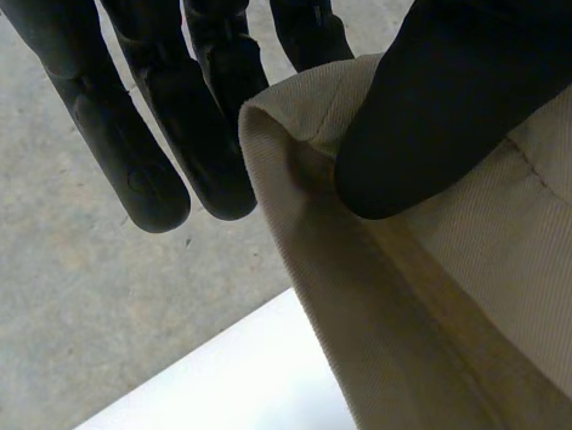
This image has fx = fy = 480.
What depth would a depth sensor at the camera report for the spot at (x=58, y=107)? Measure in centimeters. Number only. 45.8
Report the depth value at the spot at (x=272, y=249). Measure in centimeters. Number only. 51.4
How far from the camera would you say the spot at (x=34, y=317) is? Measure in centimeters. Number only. 46.1
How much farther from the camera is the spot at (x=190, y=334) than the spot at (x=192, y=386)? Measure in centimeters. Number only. 9.1
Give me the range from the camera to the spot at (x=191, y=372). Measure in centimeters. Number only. 43.8
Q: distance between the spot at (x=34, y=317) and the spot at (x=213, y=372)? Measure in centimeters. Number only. 19.4
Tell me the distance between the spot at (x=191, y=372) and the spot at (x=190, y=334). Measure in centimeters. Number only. 6.3
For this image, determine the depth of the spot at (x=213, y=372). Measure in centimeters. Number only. 40.9
